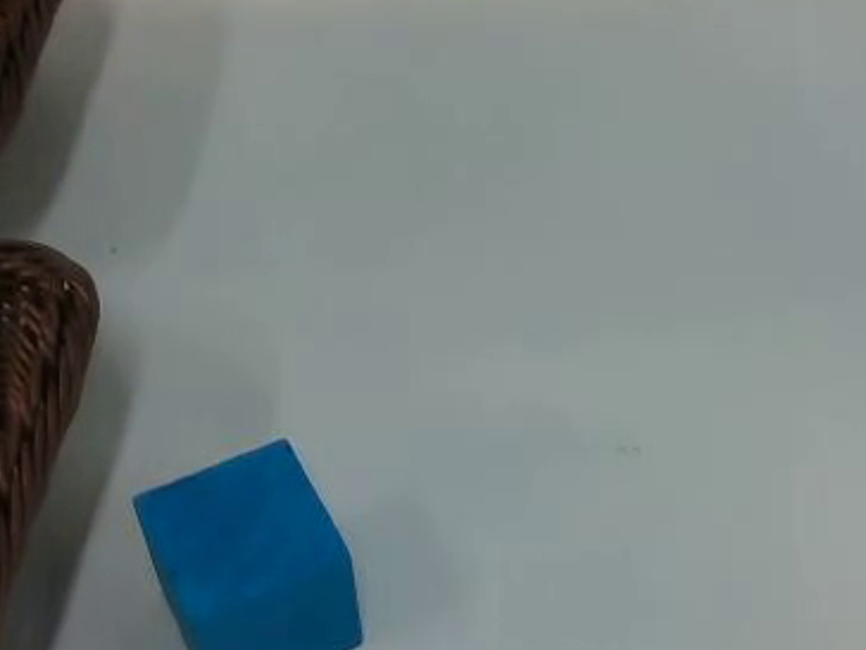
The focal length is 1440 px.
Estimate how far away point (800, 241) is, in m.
0.56
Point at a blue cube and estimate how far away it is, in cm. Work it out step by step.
Pixel: (243, 544)
Edges: (169, 605), (336, 531)
Size in pixels = sqrt((336 - 169)**2 + (605 - 531)**2) = 183 px
Real size ~ 5.1 cm
Distance from the camera = focal length * real size / size in pixels = 1440 * 5.1 / 183 = 40.1 cm
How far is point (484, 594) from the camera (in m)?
0.46
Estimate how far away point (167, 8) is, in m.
0.66
